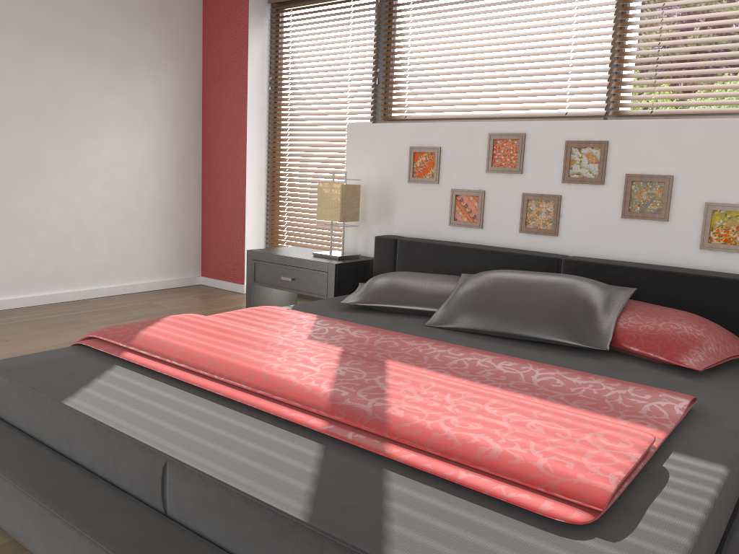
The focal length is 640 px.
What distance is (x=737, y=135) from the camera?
262 cm

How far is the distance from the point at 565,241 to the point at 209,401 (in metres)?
2.06

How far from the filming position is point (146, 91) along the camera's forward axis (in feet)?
14.5

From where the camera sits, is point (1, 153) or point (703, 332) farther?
point (1, 153)

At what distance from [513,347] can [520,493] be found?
1.17 m

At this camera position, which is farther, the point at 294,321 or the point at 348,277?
the point at 348,277

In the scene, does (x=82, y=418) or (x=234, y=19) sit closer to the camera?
(x=82, y=418)

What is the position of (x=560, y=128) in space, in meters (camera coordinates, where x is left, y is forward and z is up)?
(-0.91, 3.06, 0.71)

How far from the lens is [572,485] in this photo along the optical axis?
118 centimetres

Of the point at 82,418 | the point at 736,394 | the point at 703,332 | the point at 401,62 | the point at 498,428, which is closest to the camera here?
the point at 498,428

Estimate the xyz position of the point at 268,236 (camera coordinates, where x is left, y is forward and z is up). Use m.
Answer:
(0.75, 4.75, 0.30)

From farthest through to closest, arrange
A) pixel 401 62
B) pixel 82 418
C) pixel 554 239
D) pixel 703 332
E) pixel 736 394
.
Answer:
pixel 401 62, pixel 554 239, pixel 703 332, pixel 736 394, pixel 82 418

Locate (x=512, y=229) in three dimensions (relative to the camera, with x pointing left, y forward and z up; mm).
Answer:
(-731, 3266, 241)

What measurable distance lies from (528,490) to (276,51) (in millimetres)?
4055

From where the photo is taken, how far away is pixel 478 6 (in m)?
3.55

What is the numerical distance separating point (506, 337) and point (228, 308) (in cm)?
228

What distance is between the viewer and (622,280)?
278 cm

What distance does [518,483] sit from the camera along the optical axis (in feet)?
4.01

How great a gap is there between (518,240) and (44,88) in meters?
2.96

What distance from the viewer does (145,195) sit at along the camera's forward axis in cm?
452

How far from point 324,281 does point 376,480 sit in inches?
90.1

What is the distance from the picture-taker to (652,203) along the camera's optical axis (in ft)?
9.33

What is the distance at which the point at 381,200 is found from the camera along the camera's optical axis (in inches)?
148
